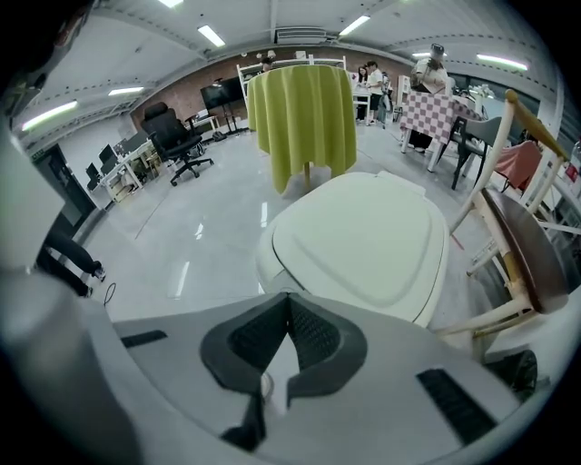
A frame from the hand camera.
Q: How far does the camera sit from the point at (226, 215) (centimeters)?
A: 89.4 cm
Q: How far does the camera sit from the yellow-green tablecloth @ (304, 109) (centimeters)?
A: 52.5 cm
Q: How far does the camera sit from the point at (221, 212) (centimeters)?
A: 92.3 cm
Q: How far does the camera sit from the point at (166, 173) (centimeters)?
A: 217.2 cm
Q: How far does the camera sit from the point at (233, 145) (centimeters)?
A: 245.3 cm
